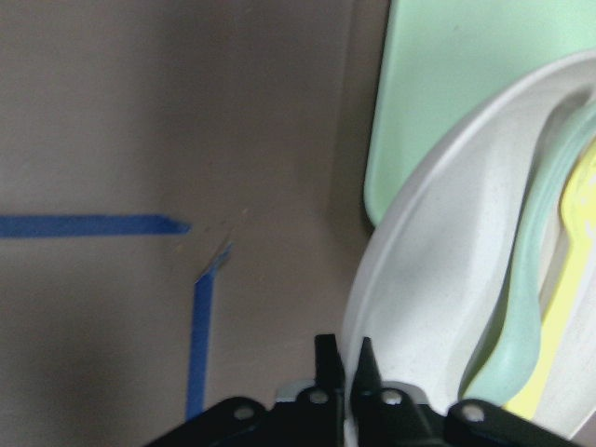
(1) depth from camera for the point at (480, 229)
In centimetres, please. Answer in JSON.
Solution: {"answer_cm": 16.5}
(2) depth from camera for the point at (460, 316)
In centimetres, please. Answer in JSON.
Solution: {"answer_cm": 17.7}
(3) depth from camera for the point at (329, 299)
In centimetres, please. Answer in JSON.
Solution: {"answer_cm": 25.2}
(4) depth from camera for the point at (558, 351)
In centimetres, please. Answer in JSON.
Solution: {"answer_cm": 20.6}
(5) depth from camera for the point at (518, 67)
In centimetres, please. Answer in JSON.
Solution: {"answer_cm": 26.0}
